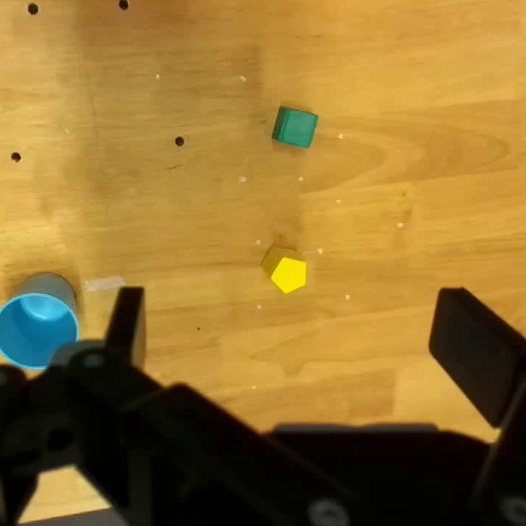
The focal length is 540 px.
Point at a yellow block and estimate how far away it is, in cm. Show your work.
Position in the image: (285, 267)
Edge pixels: (271, 248), (300, 287)
Size in the image = sqrt((300 - 271)^2 + (287 - 248)^2) = 49 px
Physical size ≈ 5.1 cm
Distance = focal length * physical size / size in the image = 540 * 5.1 / 49 = 56.2 cm
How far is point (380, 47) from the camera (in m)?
0.531
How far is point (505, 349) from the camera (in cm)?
12.6
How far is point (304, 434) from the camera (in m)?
0.093
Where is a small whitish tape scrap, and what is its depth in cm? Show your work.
Position in the image: (99, 286)
Edge pixels: (85, 286), (125, 280)
Size in the image = sqrt((125 - 85)^2 + (286 - 280)^2) = 40 px
Physical size ≈ 4.2 cm
Distance = focal length * physical size / size in the image = 540 * 4.2 / 40 = 56.7 cm
